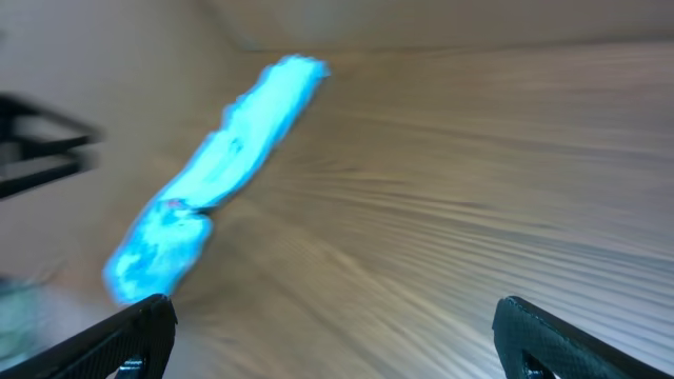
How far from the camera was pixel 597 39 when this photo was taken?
1.361 ft

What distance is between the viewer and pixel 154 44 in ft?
2.750

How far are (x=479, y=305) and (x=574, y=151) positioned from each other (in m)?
0.192

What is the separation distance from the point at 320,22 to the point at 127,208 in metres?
0.603

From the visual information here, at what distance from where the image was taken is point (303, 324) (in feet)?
1.293

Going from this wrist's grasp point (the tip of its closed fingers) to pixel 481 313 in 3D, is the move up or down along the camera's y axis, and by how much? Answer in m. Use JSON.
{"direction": "down", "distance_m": 0.080}

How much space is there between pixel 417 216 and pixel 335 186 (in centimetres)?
13.9

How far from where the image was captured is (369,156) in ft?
1.636

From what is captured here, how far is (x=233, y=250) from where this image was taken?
1.738 ft

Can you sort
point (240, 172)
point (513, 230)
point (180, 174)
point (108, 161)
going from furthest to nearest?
point (108, 161) > point (180, 174) > point (240, 172) > point (513, 230)

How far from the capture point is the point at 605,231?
299 millimetres

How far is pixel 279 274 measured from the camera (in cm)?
45.6

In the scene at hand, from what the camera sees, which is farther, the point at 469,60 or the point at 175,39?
the point at 175,39

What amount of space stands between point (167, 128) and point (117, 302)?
19.16 inches

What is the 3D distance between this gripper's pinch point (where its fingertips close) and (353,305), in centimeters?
30.0

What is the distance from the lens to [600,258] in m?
0.289

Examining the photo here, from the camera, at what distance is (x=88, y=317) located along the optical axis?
618 mm

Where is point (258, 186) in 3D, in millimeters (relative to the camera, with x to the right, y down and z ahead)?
(-130, -2, 589)

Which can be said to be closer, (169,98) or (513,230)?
(513,230)

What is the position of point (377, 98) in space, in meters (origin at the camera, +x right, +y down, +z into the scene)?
(0.072, -0.148, 0.567)

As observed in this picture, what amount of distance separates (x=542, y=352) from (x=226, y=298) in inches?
18.26

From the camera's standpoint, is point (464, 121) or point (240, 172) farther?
point (240, 172)

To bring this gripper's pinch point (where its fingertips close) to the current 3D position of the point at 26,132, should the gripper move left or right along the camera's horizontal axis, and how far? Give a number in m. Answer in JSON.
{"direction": "left", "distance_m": 0.231}

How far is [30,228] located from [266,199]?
64.3cm

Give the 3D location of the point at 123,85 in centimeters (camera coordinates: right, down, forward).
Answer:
(-51.0, -24.8, 82.2)

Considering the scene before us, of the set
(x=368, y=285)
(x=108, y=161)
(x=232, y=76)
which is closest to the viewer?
(x=368, y=285)

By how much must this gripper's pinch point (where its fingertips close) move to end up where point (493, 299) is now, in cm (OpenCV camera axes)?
(14.7, 6.8, 21.8)
